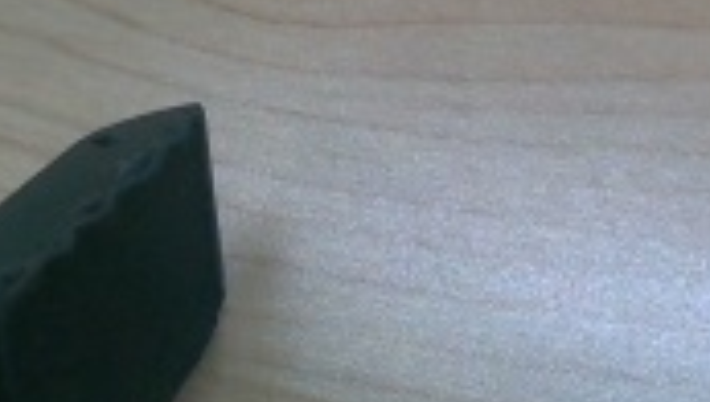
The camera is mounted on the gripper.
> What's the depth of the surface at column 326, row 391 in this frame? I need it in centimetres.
10.5 centimetres
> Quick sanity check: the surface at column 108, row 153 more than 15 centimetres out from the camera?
No
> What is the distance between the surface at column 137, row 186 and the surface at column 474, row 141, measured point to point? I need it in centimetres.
4.7 centimetres
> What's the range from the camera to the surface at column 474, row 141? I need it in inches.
4.4 inches
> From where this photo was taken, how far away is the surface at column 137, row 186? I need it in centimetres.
7.7 centimetres
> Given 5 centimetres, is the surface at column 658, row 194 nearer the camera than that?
No
